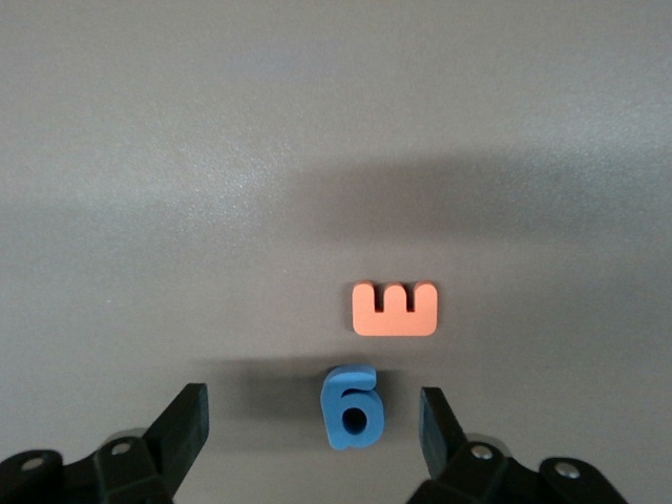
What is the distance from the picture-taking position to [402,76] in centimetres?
14.8

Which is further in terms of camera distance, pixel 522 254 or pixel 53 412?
pixel 53 412

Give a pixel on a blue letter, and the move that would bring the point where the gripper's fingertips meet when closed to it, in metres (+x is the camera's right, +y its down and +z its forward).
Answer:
(351,406), offset (0.015, -0.003, -0.003)

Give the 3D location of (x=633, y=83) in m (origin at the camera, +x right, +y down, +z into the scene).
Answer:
(0.105, -0.062, 0.144)

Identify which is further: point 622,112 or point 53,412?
point 53,412

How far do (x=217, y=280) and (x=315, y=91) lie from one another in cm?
8.2

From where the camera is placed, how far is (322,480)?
175mm

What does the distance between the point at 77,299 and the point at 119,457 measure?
89mm

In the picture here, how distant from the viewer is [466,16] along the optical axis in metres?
0.143

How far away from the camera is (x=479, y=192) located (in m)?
0.152

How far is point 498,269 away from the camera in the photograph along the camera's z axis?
0.156 meters

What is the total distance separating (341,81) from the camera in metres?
0.149

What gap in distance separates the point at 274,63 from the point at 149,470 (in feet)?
0.443

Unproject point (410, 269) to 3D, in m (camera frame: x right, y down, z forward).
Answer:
(0.027, 0.005, 0.158)

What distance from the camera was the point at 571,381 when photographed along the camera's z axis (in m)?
0.162

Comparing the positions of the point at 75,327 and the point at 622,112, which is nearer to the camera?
the point at 622,112

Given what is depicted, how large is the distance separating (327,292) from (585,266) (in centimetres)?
10.0

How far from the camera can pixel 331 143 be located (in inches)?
6.01
